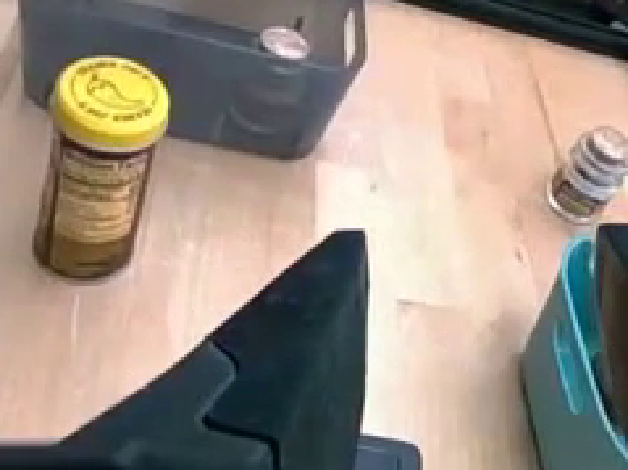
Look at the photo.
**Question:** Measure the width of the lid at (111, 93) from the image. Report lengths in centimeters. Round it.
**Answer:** My estimate is 5 cm.

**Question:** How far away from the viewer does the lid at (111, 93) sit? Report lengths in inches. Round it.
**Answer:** Estimated at 14 in.

